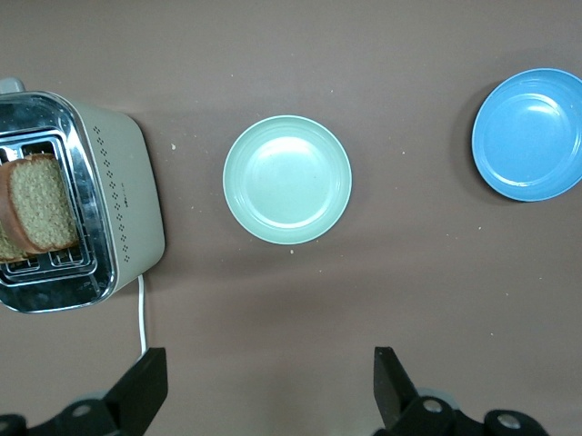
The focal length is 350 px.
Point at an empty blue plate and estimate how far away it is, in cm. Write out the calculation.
Location: (531, 134)
Opposite edges: (526, 71), (526, 201)
Size in pixels = 201 − 71 = 130 px
True size ≈ 19.4 cm
Depth = focal length × true size / size in pixels = 350 × 19.4 / 130 = 52.2 cm
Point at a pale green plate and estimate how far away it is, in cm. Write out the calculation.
Location: (286, 178)
Opposite edges: (287, 115), (287, 244)
Size in pixels = 244 − 115 = 129 px
True size ≈ 20.0 cm
Depth = focal length × true size / size in pixels = 350 × 20.0 / 129 = 54.3 cm
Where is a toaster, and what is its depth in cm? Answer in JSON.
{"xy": [124, 200], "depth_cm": 44.7}
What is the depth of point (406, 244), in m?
0.583
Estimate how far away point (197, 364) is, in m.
0.621
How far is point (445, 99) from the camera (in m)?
0.544
